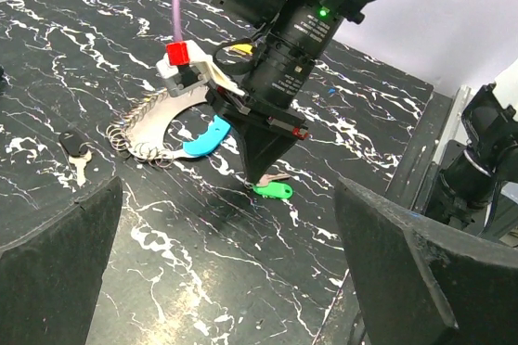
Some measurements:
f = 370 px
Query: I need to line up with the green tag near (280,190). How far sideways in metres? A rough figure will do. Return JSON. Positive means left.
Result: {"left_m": -0.06}
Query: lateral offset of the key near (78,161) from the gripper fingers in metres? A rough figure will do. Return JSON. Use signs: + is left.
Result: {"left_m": 0.18}
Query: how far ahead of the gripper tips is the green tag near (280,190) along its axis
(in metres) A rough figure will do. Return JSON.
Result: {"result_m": 0.15}
